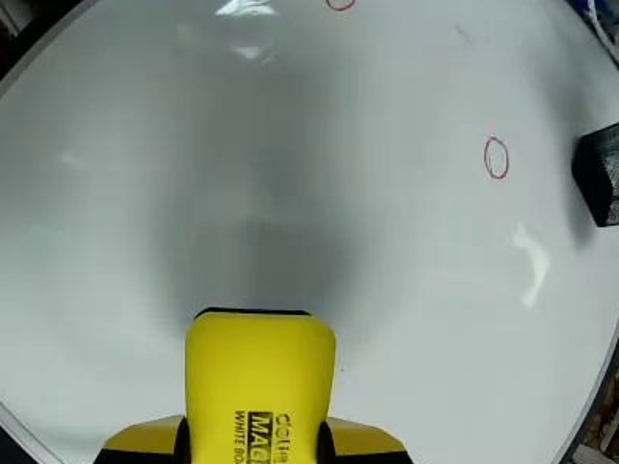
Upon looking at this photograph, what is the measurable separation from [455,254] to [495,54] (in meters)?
0.201

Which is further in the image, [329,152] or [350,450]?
[329,152]

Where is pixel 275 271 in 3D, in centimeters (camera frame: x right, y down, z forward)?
(-1.8, 2.0, 16.7)

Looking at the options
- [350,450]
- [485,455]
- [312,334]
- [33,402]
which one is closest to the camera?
[350,450]

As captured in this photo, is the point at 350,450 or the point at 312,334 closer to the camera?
the point at 350,450

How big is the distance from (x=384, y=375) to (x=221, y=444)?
116 mm

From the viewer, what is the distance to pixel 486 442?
0.183 m

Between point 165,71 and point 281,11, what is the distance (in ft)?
0.298

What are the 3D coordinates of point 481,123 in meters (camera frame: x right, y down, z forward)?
(0.130, -0.084, 0.214)

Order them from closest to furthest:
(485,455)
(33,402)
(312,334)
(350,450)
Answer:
1. (350,450)
2. (312,334)
3. (33,402)
4. (485,455)

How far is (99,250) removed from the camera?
0.490 feet

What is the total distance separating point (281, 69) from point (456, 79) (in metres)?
0.133

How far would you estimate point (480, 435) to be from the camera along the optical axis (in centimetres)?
18.2

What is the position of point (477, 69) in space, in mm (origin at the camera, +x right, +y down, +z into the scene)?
(141, -136, 224)

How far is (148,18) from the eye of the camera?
17.4cm

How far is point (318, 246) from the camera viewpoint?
0.571 feet

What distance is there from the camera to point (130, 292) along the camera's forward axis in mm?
150

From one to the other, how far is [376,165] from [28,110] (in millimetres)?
226

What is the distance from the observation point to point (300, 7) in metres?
0.197

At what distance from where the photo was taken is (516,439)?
0.190 m

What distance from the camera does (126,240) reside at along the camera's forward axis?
0.503 ft

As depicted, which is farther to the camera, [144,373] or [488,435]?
[488,435]

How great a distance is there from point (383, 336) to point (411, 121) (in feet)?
0.435
